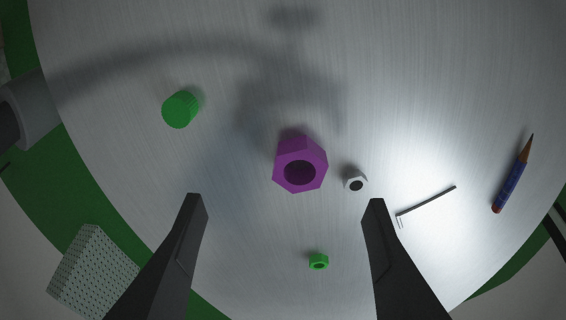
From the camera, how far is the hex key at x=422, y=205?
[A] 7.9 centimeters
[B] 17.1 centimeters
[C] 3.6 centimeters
B
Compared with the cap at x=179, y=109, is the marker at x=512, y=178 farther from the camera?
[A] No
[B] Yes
B
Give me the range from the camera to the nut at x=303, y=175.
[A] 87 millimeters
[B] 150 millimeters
B
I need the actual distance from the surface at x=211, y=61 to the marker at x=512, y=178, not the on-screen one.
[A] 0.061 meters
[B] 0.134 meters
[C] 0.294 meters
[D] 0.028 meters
C
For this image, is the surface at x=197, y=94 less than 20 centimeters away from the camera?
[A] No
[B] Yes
B
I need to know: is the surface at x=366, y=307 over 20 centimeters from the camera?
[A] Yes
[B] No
A
